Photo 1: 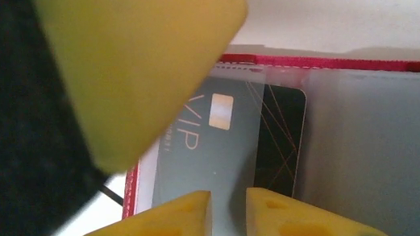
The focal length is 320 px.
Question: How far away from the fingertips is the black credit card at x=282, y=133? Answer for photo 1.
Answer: Around 0.027 m to the black credit card at x=282, y=133.

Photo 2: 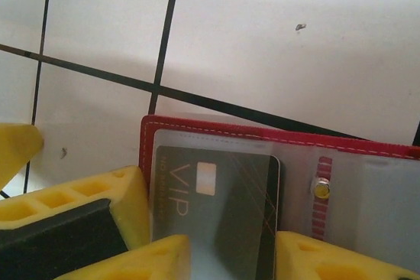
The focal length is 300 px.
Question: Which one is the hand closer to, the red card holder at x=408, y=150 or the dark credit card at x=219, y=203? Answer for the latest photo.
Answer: Closer one's the dark credit card.

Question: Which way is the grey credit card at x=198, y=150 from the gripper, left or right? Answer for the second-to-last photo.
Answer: It's left for the grey credit card at x=198, y=150.

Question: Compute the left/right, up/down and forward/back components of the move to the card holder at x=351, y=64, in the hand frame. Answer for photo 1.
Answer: Travel 0.034 m to the right, 0.039 m up and 0.013 m forward.

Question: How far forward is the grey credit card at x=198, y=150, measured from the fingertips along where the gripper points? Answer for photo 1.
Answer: I'd say 0.027 m.

